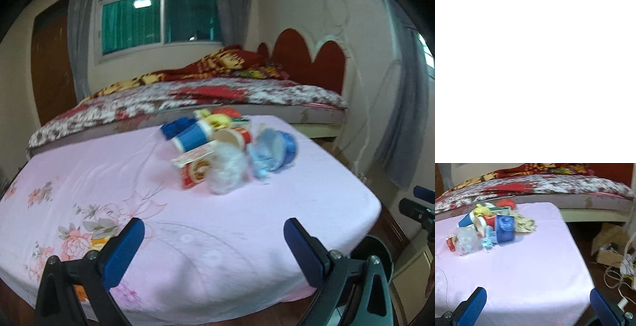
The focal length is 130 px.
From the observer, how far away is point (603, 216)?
81.0 cm

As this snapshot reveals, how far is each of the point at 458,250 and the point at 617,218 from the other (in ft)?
3.429

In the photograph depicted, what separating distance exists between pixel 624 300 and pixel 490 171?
2.341m

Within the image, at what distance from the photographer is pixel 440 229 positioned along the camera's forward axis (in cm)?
50.8

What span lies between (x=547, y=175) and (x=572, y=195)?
63.1 centimetres

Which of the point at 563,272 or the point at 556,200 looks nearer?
the point at 563,272

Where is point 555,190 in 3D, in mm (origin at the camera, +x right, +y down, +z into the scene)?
(114, -314, 673)

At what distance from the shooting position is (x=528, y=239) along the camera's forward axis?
0.366m

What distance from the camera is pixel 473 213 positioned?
1.328ft

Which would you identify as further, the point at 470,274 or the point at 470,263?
the point at 470,263

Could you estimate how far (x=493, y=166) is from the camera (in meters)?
1.705

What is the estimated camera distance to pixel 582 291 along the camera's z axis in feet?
0.708

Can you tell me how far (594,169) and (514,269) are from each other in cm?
152.9

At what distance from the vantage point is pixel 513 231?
0.333 metres

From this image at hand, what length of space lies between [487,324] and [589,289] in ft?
0.867

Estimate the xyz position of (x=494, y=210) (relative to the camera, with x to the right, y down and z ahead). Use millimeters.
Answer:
(-158, -132, 457)

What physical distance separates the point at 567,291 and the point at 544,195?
597mm

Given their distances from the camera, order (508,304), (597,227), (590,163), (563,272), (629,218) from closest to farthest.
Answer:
(508,304) < (563,272) < (629,218) < (597,227) < (590,163)

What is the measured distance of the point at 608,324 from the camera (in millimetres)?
65

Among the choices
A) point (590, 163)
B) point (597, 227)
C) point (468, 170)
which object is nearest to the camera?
point (597, 227)

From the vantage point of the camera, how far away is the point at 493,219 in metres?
0.397

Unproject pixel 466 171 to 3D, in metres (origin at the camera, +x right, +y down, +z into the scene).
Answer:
(-1.203, -1.304, 1.654)

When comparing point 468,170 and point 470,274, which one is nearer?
point 470,274
